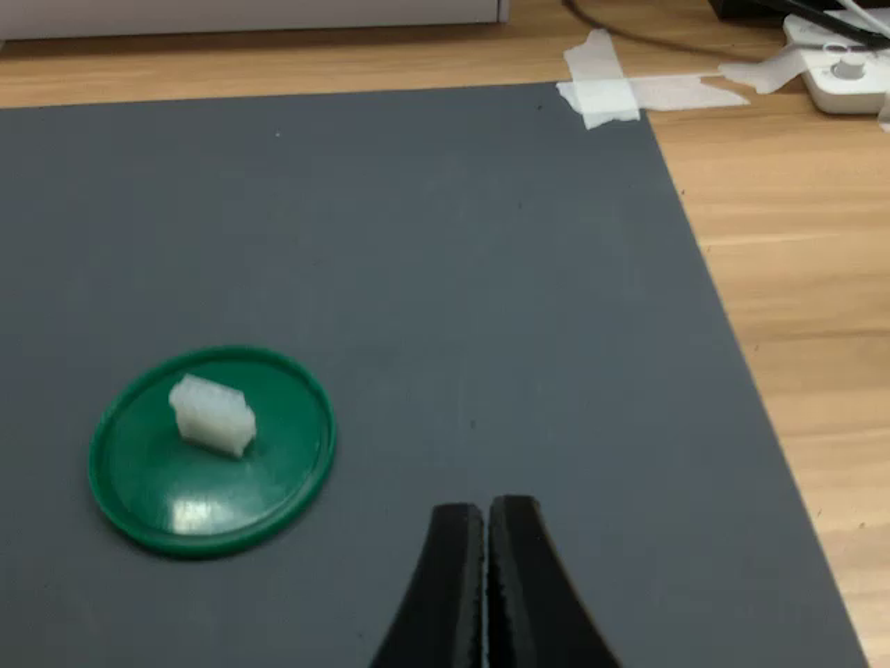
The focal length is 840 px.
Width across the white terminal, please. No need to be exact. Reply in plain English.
It's about 22 mm across.
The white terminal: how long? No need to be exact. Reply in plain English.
close to 32 mm
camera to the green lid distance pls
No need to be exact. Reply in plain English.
The depth is 295 mm.
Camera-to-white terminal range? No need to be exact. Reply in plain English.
The white terminal sits about 295 mm away.
